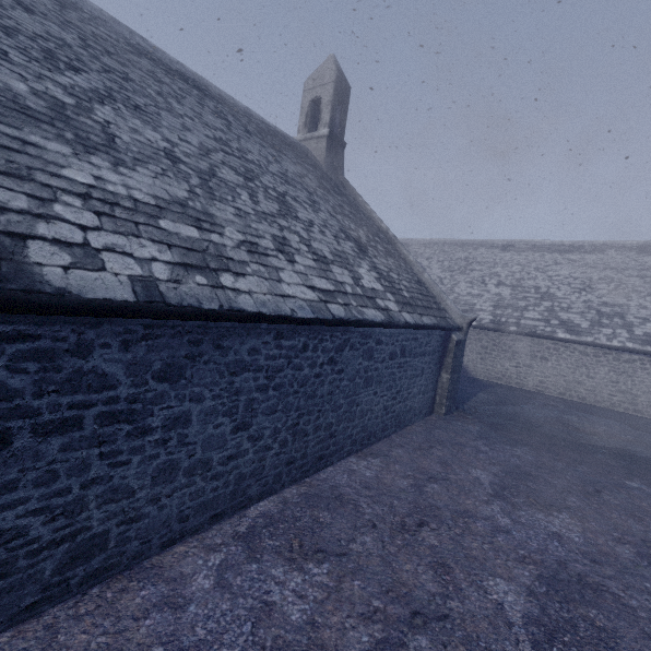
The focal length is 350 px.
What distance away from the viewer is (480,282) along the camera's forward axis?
22.3 metres

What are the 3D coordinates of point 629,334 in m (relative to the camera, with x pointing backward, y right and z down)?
(-16.38, 13.96, 0.39)

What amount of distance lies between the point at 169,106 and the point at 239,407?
243 inches

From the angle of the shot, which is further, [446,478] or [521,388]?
[521,388]

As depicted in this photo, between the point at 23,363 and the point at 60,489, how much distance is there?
48.4 inches

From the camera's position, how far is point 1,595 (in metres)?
2.91

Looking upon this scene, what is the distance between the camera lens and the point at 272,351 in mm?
5013

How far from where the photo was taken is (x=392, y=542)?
4.88m

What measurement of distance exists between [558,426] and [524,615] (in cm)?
986

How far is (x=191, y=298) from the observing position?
372 centimetres

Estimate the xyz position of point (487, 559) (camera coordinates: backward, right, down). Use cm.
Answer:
(-482, 217, 313)

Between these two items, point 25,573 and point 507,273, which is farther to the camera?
point 507,273

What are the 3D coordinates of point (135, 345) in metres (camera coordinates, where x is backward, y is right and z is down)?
(-3.45, -1.89, 0.19)

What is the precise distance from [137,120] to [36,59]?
1.31 meters

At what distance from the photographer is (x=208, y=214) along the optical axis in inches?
202

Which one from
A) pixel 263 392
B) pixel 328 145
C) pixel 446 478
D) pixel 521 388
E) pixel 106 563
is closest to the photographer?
pixel 106 563

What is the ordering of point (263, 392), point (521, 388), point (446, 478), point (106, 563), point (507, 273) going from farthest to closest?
point (507, 273) → point (521, 388) → point (446, 478) → point (263, 392) → point (106, 563)

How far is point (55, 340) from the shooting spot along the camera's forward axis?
2.90m

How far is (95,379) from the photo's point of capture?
320 cm

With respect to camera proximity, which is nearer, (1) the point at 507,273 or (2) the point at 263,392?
(2) the point at 263,392

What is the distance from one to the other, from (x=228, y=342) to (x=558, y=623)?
4862 mm

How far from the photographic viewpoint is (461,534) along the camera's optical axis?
528 cm

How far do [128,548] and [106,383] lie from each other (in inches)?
73.9
